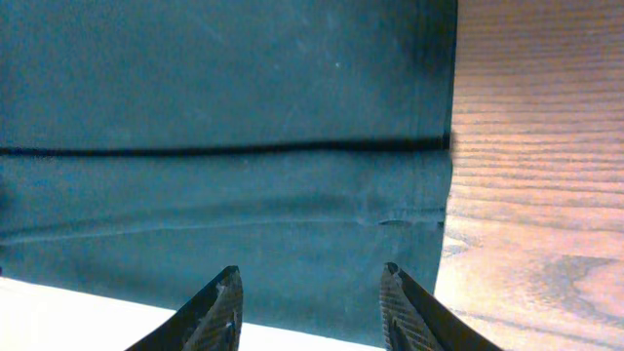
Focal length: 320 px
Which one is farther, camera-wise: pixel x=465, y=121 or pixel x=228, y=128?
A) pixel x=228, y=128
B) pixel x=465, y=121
A
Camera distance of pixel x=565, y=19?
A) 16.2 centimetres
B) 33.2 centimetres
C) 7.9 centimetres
A
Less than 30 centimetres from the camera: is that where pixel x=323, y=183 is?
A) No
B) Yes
B
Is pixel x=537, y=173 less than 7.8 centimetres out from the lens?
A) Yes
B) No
B
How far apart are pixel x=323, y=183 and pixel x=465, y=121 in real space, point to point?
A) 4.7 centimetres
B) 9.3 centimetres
B
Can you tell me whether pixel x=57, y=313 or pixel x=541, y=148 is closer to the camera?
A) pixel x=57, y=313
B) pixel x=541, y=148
B
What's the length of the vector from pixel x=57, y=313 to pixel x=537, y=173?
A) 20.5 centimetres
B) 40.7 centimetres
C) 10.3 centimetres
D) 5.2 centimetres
B
